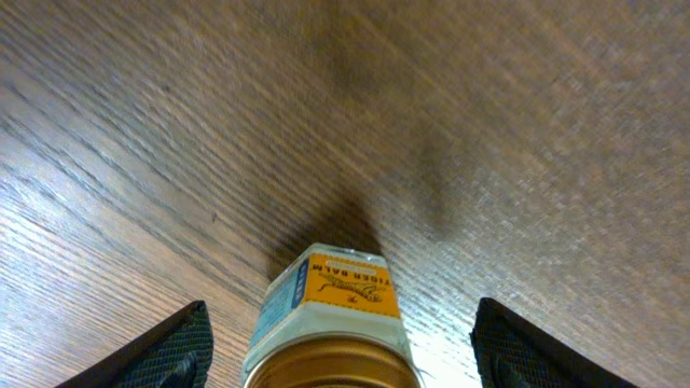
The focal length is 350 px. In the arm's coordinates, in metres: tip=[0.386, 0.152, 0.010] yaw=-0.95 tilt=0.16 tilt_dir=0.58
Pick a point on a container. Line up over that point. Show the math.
Container: at (329, 338)
Spot straight below the gripper: (342, 278)
Error right in the picture ≈ -0.003 m
Error up in the picture ≈ 0.013 m, ignoring height (the point only appears below the landing spot because of the viewpoint)
Picture right, in the arm's axes = (cos(yaw), sin(yaw)) = (cos(-0.95), sin(-0.95)) = (0.582, -0.813)
Picture up, in the arm's axes = (-sin(yaw), cos(yaw)) = (0.813, 0.582)
Move = error right × picture right + error up × picture up = -0.003 × (0.582, -0.813) + 0.013 × (0.813, 0.582) = (0.009, 0.010) m
Goal = tip + move = (0.386, 0.152) + (0.009, 0.010) = (0.395, 0.162) m
Distance to move = √(0.009² + 0.010²) = 0.013 m
Lined up before moving (within 0.02 m)? 0.013 < 0.02, so yes
